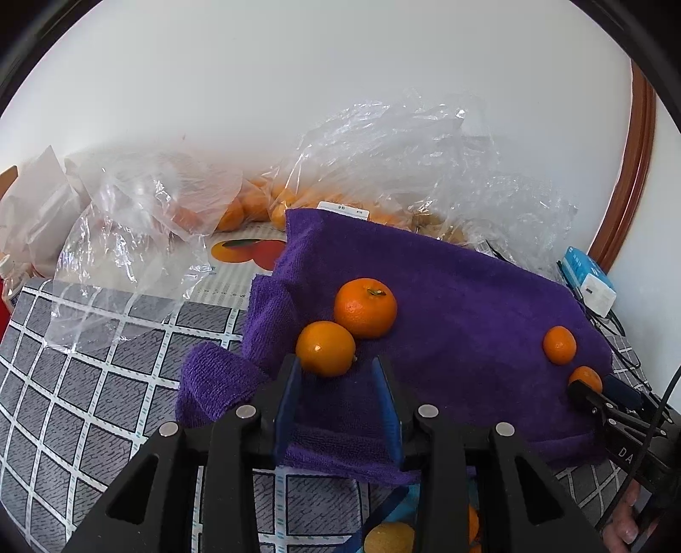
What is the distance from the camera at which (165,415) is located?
0.112 meters

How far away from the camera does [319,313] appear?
0.179 m

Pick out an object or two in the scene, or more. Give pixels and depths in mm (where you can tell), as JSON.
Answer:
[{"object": "purple towel", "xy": [460, 298], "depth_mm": 235}, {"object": "checked tablecloth", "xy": [85, 362]}, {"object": "mandarin", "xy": [326, 349], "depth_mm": 139}]

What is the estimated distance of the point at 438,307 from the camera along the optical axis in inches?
8.56

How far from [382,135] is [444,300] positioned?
20.0 centimetres

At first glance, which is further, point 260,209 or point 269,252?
point 260,209

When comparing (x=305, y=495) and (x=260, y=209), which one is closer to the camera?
(x=305, y=495)

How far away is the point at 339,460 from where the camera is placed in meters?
0.094

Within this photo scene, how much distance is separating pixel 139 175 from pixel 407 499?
34.2 centimetres

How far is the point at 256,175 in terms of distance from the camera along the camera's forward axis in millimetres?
290

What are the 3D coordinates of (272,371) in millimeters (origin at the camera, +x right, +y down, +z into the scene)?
(-30, 37, 119)

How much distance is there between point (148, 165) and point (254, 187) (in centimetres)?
13.3

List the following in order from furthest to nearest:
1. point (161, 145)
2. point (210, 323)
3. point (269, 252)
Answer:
point (161, 145) > point (269, 252) > point (210, 323)

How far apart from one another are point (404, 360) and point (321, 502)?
10.5cm

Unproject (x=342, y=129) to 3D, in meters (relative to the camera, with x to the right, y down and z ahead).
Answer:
(0.008, -0.191, 0.258)

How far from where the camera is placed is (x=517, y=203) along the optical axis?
0.928 feet

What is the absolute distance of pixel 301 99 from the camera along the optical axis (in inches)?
10.55

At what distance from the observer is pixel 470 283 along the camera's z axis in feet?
0.820
